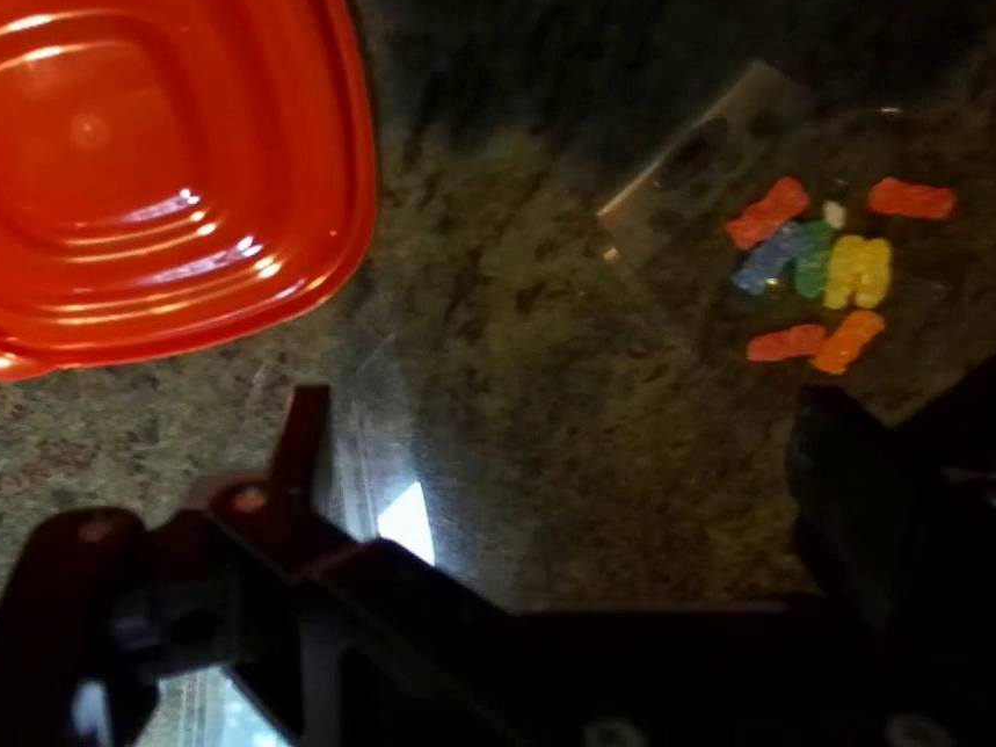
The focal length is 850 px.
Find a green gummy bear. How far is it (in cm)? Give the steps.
Position in the image: (813, 255)
Edges: (806, 297), (818, 220)
Apparent size = sqrt((818 - 806)^2 + (297 - 220)^2) = 78 px
Physical size ≈ 2.9 cm
Distance from the camera = focal length * physical size / apparent size = 850 * 2.9 / 78 = 31.6 cm
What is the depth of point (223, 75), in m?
0.24
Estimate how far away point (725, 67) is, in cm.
26.8
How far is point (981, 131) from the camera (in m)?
0.29
